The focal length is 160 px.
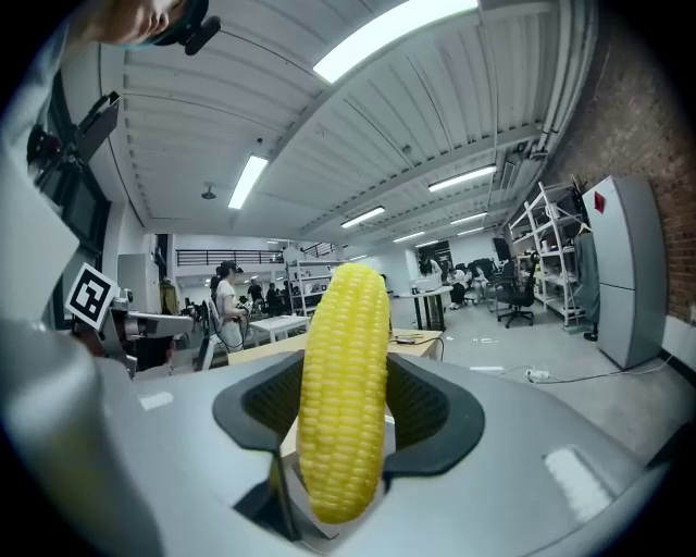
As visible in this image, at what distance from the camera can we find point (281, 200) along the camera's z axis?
110.86 inches

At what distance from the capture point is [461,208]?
417.5 cm

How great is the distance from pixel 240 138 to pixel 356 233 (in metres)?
4.047

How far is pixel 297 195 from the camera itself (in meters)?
2.767

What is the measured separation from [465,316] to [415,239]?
292.5cm

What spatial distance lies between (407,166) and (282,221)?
295.9cm

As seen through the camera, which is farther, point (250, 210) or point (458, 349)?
point (250, 210)

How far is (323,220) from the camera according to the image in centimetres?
389.3

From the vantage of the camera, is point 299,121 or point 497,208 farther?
point 497,208

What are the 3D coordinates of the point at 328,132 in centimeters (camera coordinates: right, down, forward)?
(-24.0, -160.4, 155.5)

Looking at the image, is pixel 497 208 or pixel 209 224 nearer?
pixel 209 224

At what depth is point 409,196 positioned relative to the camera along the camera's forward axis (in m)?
3.436

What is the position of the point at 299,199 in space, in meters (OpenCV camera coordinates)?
(-0.964, -1.369, 2.935)

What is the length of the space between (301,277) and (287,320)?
1.904 meters

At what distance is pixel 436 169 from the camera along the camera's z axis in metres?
2.188

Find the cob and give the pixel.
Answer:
[346, 381]

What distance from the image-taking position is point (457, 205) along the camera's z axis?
3934 mm

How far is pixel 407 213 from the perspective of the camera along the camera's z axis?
14.318ft
